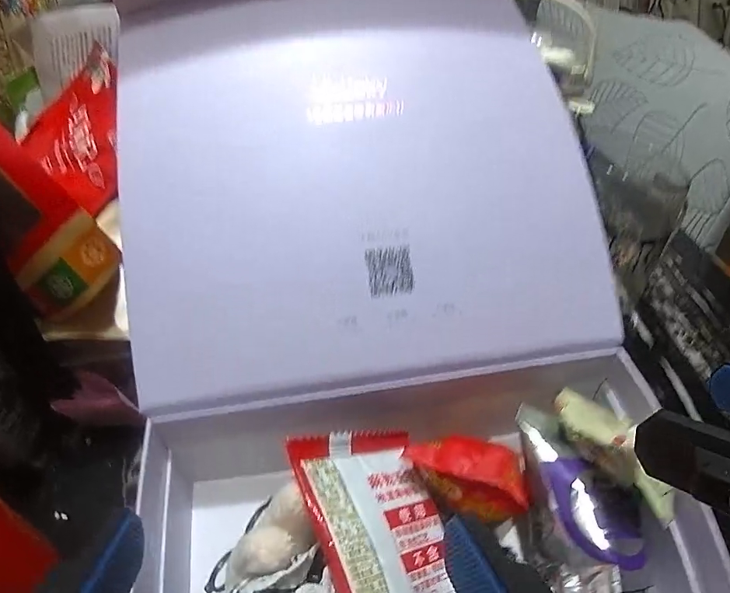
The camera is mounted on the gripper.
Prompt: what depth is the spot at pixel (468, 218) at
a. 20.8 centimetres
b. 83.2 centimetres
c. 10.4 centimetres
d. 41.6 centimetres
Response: a. 20.8 centimetres

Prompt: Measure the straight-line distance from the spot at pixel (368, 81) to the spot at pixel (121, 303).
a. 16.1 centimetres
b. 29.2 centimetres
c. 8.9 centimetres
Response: a. 16.1 centimetres

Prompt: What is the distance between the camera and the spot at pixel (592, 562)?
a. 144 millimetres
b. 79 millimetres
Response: a. 144 millimetres

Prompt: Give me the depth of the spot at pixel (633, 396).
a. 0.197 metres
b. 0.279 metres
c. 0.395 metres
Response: a. 0.197 metres

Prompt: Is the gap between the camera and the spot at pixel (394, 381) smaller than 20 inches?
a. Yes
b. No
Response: a. Yes

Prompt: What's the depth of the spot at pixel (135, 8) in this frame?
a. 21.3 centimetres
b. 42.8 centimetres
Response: a. 21.3 centimetres

